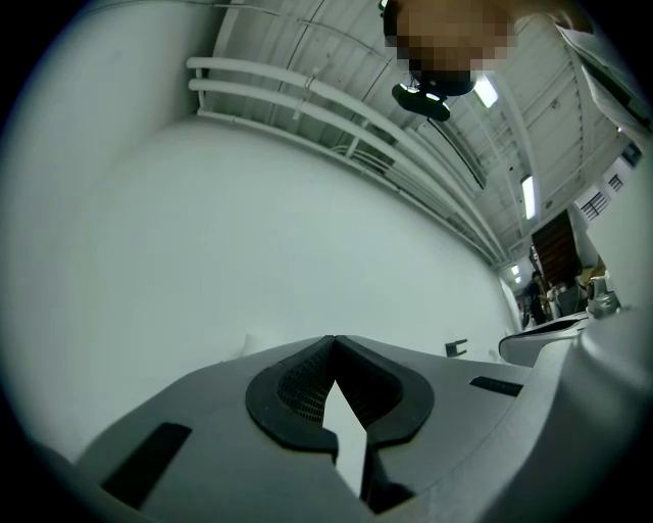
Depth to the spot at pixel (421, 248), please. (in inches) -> 45.9 inches.
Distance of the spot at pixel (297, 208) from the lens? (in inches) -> 29.7 inches.
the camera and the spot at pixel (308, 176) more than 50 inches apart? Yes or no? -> No.
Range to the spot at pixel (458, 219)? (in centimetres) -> 179.2 centimetres.
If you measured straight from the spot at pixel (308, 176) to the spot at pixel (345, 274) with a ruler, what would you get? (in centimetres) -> 71.5 centimetres.
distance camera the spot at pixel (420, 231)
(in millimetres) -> 1330 millimetres.
